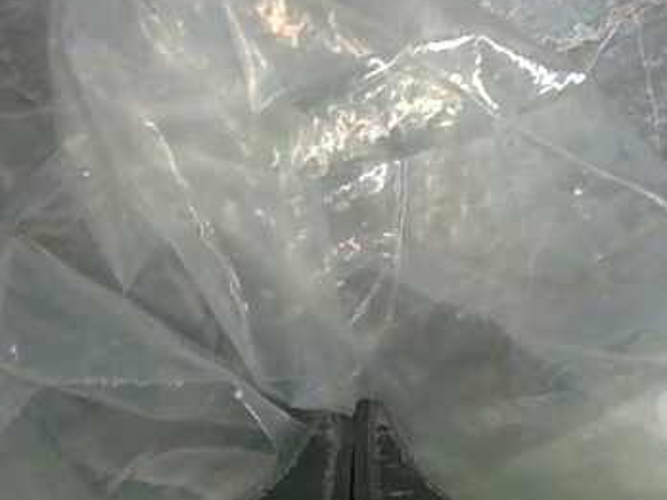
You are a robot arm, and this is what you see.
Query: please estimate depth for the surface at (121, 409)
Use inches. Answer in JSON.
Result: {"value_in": 5.2}
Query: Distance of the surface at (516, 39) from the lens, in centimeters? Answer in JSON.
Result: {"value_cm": 14.7}
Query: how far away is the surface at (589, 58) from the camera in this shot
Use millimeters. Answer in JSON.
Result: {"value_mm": 156}
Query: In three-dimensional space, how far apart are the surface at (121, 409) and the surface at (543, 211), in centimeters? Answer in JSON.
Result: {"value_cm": 8.7}
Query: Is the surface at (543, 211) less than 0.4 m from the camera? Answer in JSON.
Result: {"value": true}
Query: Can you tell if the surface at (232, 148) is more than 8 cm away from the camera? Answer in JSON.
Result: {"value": true}
